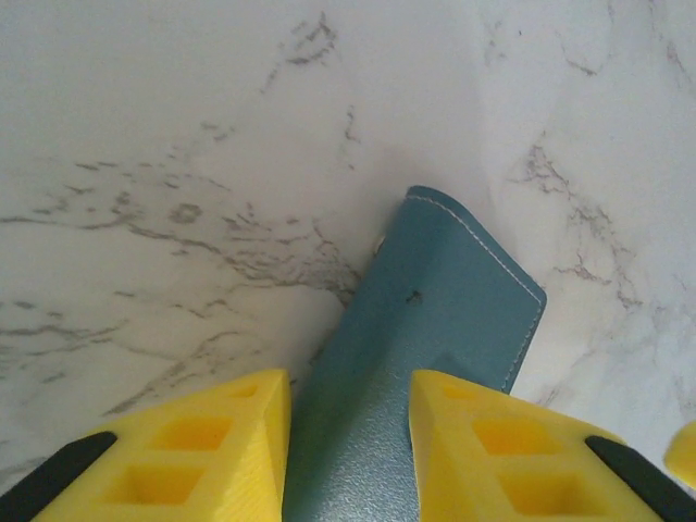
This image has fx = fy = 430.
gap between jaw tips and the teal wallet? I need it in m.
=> ~0.035 metres
